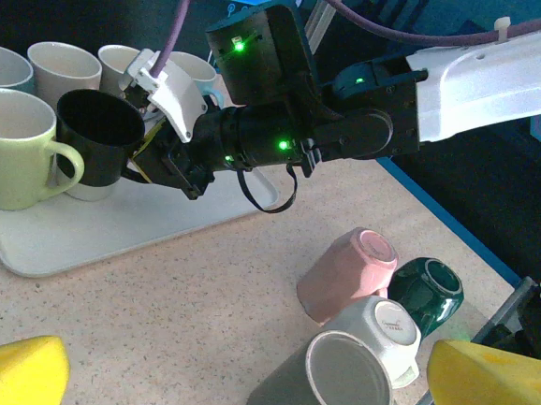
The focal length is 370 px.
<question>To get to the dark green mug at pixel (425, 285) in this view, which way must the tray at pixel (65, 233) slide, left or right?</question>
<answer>right</answer>
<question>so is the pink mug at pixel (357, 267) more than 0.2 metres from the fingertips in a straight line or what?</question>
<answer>yep</answer>
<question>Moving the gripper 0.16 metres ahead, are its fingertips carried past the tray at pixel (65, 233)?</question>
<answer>nope</answer>
